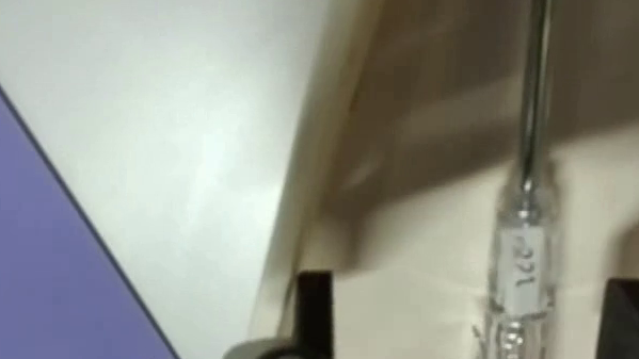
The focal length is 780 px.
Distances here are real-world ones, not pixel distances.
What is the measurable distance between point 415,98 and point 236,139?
42mm

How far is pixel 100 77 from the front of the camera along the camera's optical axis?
0.180 meters

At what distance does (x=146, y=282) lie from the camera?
20.1cm

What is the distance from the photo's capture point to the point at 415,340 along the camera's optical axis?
0.196m

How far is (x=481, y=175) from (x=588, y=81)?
3.0 cm

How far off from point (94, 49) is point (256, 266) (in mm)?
64

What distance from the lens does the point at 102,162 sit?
189 millimetres

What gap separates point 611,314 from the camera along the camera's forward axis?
0.158m

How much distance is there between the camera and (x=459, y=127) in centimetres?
17.1

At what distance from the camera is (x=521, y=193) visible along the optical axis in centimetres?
17.3

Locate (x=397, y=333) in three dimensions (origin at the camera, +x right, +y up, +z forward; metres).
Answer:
(0.020, -0.039, 0.195)

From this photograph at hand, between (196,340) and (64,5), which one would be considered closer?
(64,5)

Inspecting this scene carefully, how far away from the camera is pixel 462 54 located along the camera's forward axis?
16.4 centimetres

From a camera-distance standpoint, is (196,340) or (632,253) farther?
(196,340)

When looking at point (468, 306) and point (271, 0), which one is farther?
point (468, 306)

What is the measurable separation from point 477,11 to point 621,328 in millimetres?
70

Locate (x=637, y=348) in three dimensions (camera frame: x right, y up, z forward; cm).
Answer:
(6.0, -3.2, 14.5)

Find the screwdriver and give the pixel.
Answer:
(523, 271)
